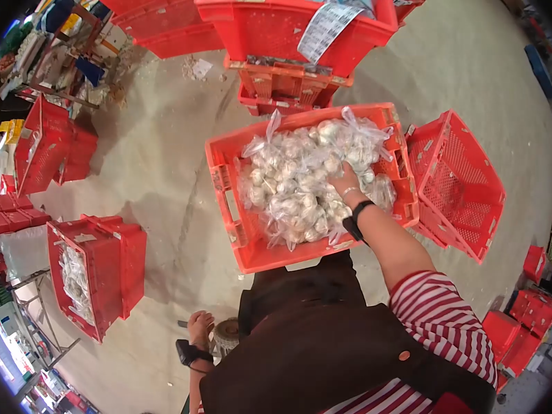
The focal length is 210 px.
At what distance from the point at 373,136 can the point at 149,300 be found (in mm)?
1612

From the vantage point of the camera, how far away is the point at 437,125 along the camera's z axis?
0.63 metres

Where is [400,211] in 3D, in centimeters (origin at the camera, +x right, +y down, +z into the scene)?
(43.1, 1.3, 64.5)

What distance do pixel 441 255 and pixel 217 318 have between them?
164.0 cm

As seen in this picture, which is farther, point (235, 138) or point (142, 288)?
point (142, 288)

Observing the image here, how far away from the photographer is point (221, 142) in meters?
0.60

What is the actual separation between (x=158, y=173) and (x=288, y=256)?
964 millimetres

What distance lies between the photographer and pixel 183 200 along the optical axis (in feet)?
3.78

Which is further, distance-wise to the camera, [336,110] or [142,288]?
[142,288]

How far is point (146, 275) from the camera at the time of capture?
3.857 ft

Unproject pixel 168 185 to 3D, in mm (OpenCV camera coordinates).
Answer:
(-637, -127, 1139)

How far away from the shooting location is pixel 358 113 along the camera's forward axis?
0.64 meters

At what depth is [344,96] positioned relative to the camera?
113.7 centimetres

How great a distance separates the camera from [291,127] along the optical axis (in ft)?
2.09

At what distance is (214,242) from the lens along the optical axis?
119.6cm

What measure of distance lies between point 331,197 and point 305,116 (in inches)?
10.35

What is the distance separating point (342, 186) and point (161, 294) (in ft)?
4.34

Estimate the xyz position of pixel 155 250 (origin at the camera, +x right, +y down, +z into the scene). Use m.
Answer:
(-0.763, 0.273, 1.169)

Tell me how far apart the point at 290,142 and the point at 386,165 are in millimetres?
348

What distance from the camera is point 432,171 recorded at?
1.882ft
